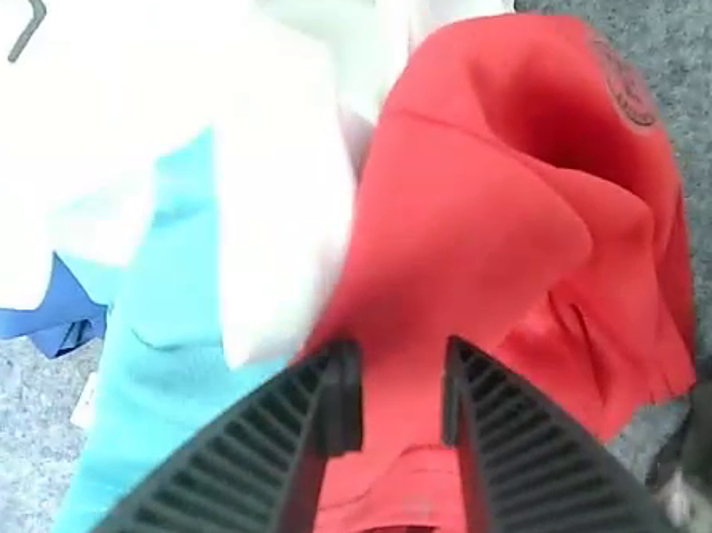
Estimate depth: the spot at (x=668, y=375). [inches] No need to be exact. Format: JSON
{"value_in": 9}

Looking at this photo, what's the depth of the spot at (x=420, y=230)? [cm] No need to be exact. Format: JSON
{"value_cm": 12}

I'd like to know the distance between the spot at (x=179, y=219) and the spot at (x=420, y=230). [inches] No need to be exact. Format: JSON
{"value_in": 2}

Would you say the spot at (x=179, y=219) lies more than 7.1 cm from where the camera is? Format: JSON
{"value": true}

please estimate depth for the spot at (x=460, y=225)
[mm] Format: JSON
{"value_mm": 123}

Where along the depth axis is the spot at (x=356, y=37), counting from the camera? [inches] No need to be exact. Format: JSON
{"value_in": 6}

